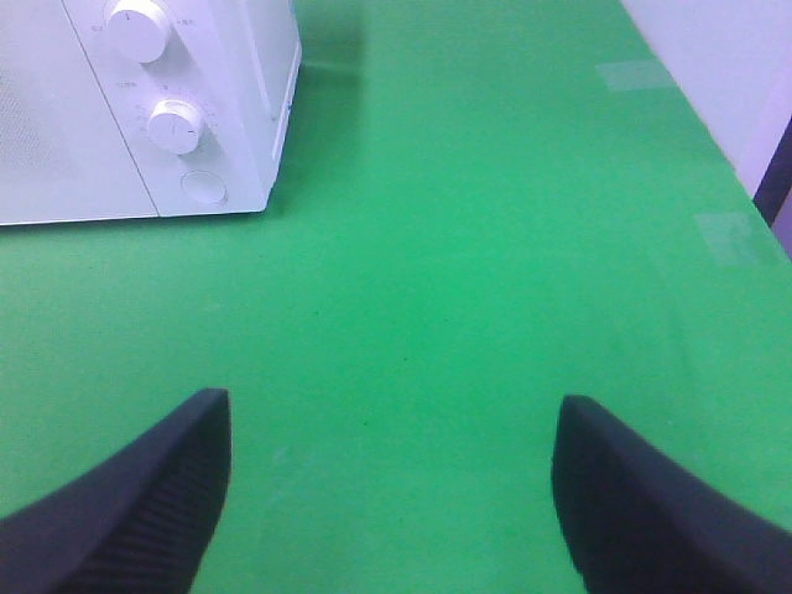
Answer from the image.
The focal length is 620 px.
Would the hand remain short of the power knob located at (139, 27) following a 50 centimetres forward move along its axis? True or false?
False
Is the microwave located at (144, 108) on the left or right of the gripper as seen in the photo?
Left
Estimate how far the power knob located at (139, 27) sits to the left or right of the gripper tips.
Left by 15.4 centimetres
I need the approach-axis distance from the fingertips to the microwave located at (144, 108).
36.3 centimetres
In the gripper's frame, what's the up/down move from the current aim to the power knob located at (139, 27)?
Up by 7.7 centimetres
